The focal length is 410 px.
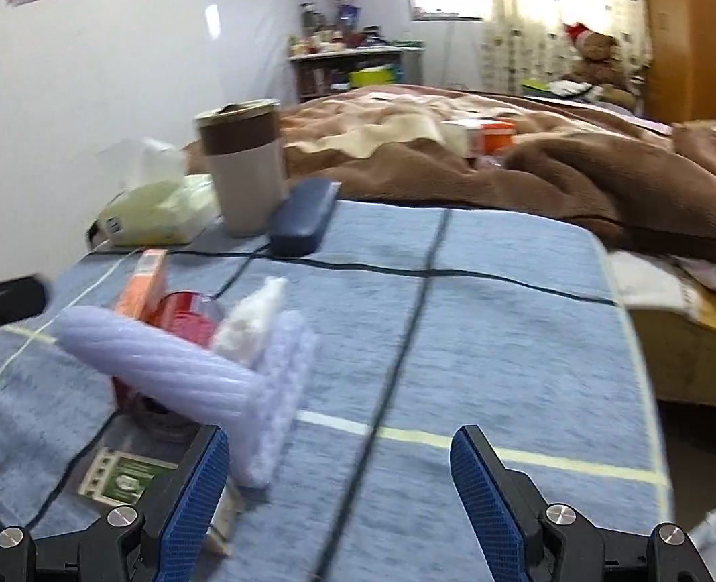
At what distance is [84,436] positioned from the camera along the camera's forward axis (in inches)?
8.19

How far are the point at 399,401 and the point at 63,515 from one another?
8.12 inches

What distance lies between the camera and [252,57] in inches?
76.50

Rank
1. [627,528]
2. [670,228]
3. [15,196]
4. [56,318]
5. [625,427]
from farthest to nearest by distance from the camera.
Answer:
1. [15,196]
2. [670,228]
3. [56,318]
4. [625,427]
5. [627,528]

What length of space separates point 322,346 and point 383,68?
7.516 ft

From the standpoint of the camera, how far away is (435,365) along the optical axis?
245mm

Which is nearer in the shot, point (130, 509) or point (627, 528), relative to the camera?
point (130, 509)

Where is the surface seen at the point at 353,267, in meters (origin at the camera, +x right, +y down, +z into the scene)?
(-0.004, -0.020, 0.349)

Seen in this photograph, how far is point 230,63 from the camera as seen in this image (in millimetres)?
1805

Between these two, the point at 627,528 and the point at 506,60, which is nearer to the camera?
the point at 627,528

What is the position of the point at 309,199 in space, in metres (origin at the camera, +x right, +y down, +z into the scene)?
(-0.050, -0.097, 0.428)

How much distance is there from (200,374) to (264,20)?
2432mm

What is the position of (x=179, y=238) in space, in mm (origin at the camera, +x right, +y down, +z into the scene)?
(-193, -60, 419)

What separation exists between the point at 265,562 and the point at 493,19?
273.4cm

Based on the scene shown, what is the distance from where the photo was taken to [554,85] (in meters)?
1.950

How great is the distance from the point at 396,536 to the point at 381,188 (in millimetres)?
516

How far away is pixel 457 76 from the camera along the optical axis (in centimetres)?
236.1

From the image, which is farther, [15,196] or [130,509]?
[15,196]

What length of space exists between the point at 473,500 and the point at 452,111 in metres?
1.198

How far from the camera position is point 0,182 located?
0.891m

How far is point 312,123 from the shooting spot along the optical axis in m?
0.983

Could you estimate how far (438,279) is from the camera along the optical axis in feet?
1.052

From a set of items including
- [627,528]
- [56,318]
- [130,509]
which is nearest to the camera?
[130,509]
